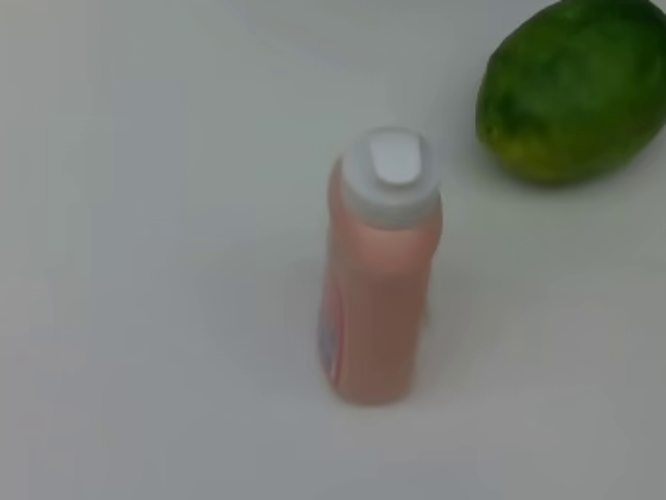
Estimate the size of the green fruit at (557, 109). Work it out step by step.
Physical size ≈ 7.9 cm
Edges: (503, 164), (658, 9)
Size in pixels = sqrt((658 - 503)^2 + (164 - 9)^2) = 219 px
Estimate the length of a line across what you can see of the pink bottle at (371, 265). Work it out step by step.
Physical size ≈ 3.1 cm
Edges: (327, 262), (429, 270)
Size in pixels = sqrt((429 - 327)^2 + (270 - 262)^2) = 102 px
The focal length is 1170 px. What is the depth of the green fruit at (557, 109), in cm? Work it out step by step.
Depth = focal length * physical size / size in pixels = 1170 * 7.9 / 219 = 42.2 cm
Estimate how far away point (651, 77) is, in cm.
41.3
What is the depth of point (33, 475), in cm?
38.2
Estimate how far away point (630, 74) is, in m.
0.410
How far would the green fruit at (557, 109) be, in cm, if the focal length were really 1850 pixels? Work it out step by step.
Depth = focal length * physical size / size in pixels = 1850 * 7.9 / 219 = 66.7 cm
